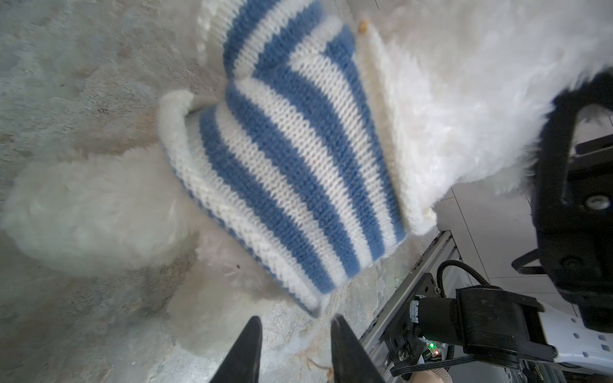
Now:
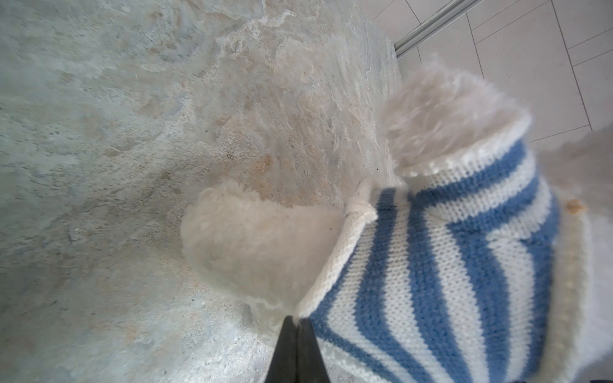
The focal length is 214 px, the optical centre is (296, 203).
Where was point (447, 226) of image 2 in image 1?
moved
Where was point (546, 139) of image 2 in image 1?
hidden
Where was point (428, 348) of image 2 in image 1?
moved
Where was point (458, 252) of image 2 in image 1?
moved
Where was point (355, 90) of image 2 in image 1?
hidden
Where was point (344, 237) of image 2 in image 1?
moved
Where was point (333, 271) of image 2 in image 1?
moved
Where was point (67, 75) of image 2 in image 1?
out of view
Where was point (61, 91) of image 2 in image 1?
out of view
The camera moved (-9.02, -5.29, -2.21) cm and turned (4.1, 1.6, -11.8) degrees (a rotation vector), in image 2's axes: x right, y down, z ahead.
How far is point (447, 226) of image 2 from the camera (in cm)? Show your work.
Same point in image 1: it moved, so can't triangulate
Estimated depth ≈ 8.1 cm
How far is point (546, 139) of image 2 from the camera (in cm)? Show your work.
Same point in image 1: hidden, so can't triangulate
Estimated depth ≈ 49.1 cm
